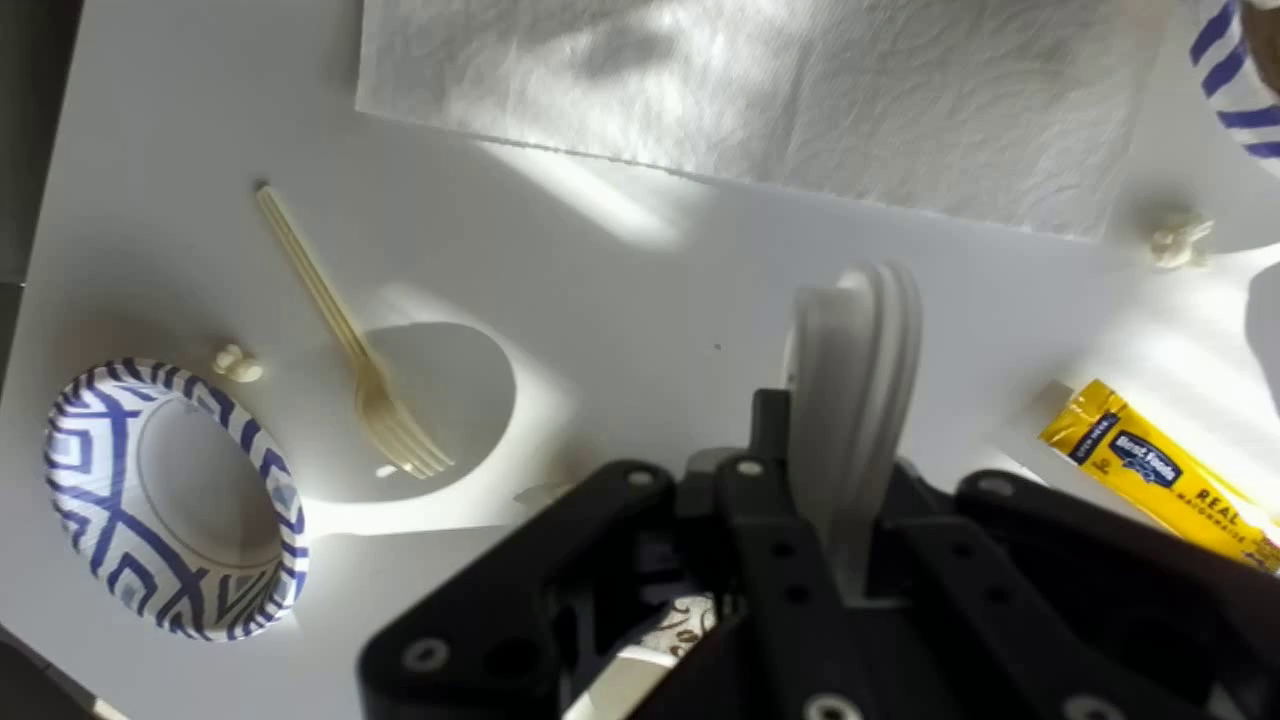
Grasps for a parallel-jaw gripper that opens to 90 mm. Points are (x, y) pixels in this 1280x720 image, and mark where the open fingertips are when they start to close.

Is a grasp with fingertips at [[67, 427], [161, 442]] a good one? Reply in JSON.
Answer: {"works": true}

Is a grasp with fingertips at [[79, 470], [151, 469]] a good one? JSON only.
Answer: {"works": true}

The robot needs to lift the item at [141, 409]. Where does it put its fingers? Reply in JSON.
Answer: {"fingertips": [[119, 339], [169, 416]]}

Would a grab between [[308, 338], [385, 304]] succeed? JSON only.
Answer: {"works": false, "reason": "misses"}

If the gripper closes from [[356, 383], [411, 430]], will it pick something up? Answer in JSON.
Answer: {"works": false, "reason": "finger_hits_object"}

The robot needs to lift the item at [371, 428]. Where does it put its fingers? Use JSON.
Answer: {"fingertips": [[352, 426], [430, 397]]}

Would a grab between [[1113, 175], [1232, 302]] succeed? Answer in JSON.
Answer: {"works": false, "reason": "blocked"}

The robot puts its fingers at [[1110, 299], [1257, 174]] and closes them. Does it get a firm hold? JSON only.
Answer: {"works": true}

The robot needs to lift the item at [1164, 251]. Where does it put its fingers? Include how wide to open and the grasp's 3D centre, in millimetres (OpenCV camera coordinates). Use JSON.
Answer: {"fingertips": [[1169, 294], [1174, 186]], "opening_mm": 36, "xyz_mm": [175, -40, 245]}

